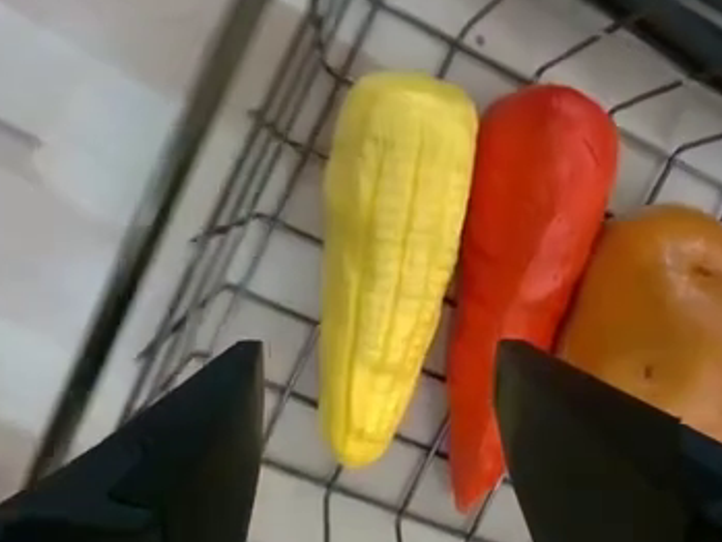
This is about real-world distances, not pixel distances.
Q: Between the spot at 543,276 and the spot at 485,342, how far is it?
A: I'd say 0.028 meters.
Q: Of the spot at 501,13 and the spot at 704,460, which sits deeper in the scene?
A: I'd go with the spot at 501,13.
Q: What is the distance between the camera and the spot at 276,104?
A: Looks like 0.215 meters.
